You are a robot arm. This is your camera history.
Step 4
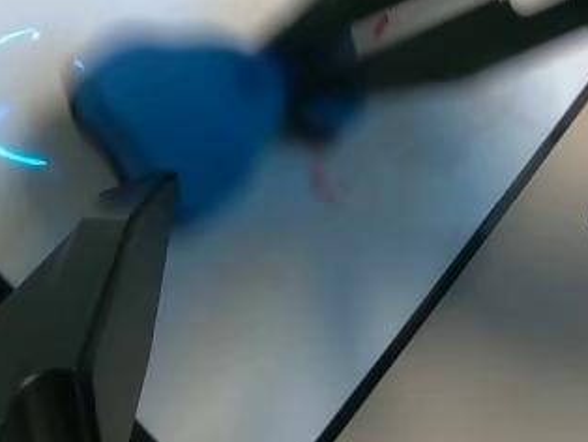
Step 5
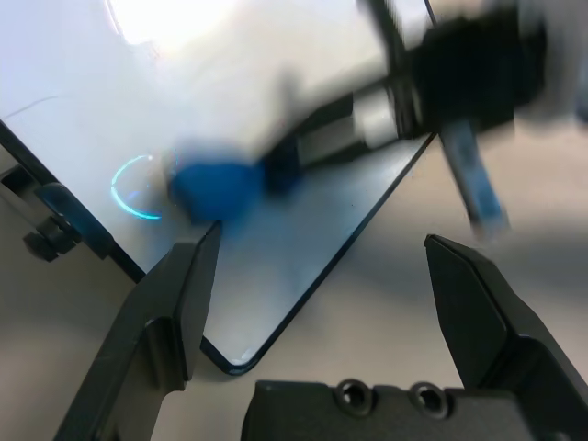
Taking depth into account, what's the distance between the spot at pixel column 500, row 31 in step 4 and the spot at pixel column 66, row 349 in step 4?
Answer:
115mm
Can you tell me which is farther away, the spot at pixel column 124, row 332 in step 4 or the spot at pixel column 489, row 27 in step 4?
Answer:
The spot at pixel column 489, row 27 in step 4, I'd say.
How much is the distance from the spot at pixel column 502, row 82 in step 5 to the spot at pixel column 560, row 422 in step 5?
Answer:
About 123mm.
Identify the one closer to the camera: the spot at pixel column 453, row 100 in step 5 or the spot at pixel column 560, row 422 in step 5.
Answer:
That would be the spot at pixel column 560, row 422 in step 5.
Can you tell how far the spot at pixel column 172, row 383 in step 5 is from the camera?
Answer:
Somewhere near 89mm.
